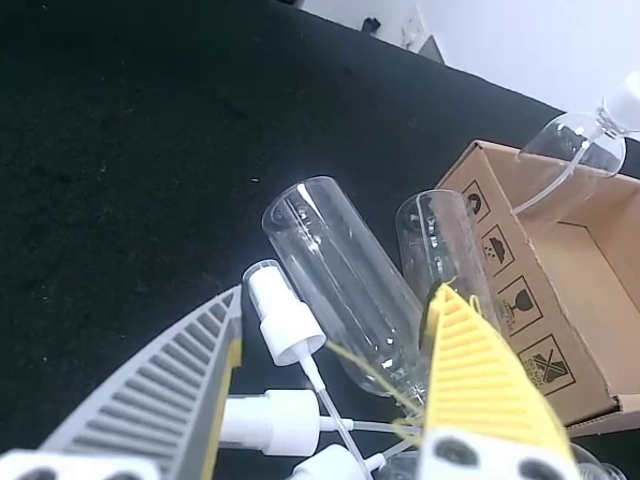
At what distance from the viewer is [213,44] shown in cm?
30.8

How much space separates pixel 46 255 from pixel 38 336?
34 millimetres

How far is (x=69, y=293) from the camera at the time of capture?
0.592ft

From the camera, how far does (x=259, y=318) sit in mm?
206

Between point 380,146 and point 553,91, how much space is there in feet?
2.889

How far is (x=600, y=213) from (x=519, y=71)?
0.904 m

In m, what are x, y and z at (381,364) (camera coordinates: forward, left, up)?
(0.195, -0.024, -0.049)

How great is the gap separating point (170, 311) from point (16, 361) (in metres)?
0.054

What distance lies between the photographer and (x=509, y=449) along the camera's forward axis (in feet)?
0.252

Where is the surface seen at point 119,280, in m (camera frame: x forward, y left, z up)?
(0.192, 0.079, -0.016)

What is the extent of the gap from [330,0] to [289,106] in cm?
160.9

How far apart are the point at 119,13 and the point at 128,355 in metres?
0.215

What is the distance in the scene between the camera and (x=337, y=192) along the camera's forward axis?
21.9 centimetres

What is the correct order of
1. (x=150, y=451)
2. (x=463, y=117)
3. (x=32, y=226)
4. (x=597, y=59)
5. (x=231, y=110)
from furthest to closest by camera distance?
(x=597, y=59) > (x=463, y=117) > (x=231, y=110) > (x=32, y=226) > (x=150, y=451)

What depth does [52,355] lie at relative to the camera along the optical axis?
16.6 cm

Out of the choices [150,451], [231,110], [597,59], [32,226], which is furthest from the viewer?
[597,59]

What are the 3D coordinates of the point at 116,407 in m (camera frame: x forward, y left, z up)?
(0.080, 0.033, -0.027)

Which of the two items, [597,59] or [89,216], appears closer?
[89,216]

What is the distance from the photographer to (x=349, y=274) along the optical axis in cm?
20.1

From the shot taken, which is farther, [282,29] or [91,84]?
[282,29]

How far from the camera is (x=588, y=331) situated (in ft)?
0.998

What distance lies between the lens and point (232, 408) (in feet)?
0.543

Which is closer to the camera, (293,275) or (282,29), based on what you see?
(293,275)
